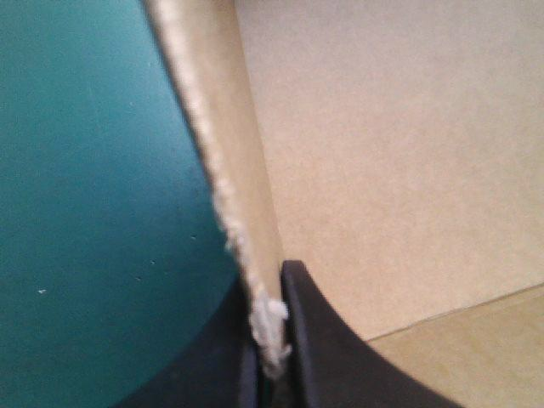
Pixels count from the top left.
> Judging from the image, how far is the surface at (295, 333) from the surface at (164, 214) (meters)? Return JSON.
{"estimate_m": 0.204}
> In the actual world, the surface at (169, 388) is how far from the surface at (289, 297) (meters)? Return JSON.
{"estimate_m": 0.037}
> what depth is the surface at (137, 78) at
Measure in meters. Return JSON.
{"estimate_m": 0.274}
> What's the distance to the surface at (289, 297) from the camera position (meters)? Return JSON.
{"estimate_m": 0.095}
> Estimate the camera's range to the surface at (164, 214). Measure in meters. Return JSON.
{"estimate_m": 0.272}
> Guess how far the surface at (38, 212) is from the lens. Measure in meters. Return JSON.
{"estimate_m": 0.263}
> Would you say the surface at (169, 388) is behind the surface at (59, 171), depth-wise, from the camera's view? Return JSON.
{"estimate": false}
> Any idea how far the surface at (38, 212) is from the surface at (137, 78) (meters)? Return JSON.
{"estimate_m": 0.104}
